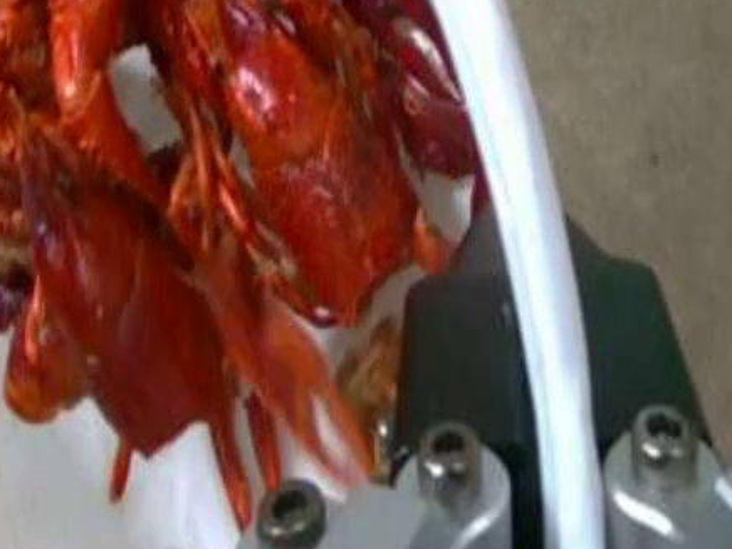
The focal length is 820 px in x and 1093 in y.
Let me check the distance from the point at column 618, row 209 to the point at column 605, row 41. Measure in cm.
12.2

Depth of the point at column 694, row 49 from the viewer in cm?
71.4

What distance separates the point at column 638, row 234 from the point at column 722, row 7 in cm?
17.4

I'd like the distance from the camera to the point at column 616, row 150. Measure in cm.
76.4

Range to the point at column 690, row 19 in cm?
71.3

